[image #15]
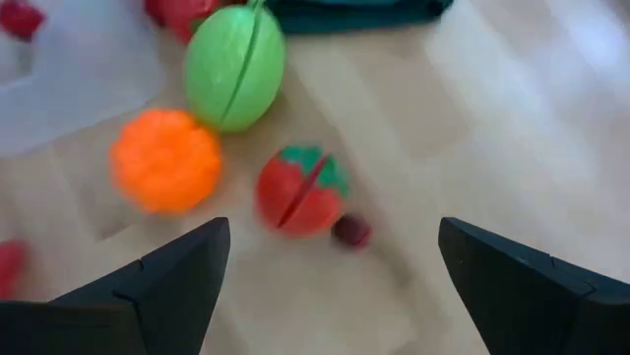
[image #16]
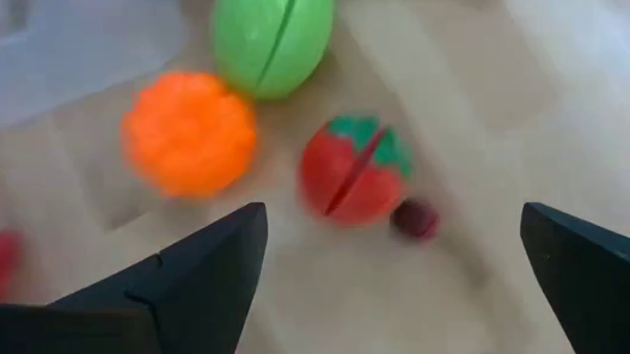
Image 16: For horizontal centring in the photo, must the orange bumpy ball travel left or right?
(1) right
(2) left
(1)

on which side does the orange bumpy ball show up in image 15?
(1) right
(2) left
(2)

